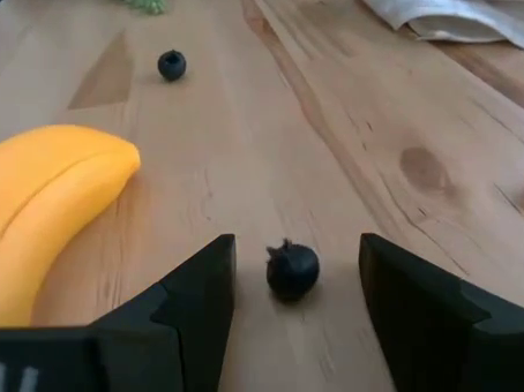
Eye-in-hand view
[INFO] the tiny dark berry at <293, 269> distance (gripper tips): 12mm.
